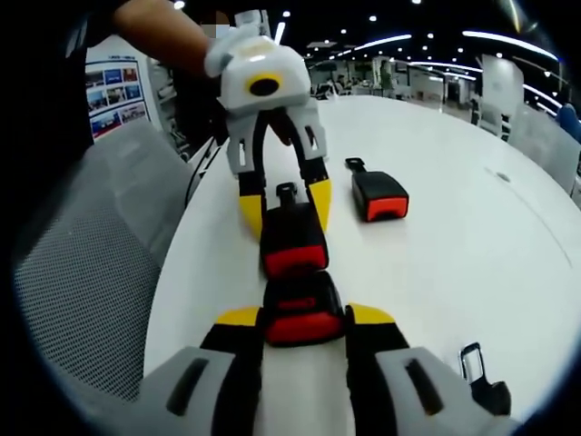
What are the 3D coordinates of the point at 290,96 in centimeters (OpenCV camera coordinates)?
(-0.5, -10.2, 13.0)

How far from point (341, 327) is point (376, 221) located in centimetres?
11.9

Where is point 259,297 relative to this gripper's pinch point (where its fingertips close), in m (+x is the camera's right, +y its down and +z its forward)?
(-0.034, -0.004, 0.016)

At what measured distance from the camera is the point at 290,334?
0.330 ft

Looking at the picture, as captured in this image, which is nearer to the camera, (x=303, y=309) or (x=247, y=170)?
(x=303, y=309)

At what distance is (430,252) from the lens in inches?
5.67

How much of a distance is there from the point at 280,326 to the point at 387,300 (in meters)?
0.079

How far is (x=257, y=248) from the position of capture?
18.2 cm

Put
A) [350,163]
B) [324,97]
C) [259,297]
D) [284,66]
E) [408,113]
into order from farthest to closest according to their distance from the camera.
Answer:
1. [324,97]
2. [408,113]
3. [350,163]
4. [259,297]
5. [284,66]

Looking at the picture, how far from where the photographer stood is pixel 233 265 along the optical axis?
170 millimetres

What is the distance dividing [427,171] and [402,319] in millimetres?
246

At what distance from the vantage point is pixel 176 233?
22.0cm

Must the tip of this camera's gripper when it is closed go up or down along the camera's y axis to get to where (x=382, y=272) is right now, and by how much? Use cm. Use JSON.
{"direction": "up", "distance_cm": 2.2}

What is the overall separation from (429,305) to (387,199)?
103 mm

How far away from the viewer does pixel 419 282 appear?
0.412 feet

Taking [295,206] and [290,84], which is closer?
[290,84]

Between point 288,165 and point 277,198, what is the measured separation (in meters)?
0.099

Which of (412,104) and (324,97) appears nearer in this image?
(412,104)

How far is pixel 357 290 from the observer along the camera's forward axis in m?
0.134

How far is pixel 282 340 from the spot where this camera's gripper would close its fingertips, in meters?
0.028

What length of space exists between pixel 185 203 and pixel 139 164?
0.110 meters

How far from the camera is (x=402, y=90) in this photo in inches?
163.94

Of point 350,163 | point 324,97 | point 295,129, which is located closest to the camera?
point 295,129

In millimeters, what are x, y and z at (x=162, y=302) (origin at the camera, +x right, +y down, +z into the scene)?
(-131, 77, 142)

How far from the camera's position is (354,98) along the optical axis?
1141 mm

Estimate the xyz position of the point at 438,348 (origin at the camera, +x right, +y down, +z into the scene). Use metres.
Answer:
(0.096, 0.085, 0.083)

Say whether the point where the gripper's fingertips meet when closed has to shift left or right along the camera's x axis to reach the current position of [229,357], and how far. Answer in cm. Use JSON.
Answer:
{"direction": "left", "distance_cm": 2.9}
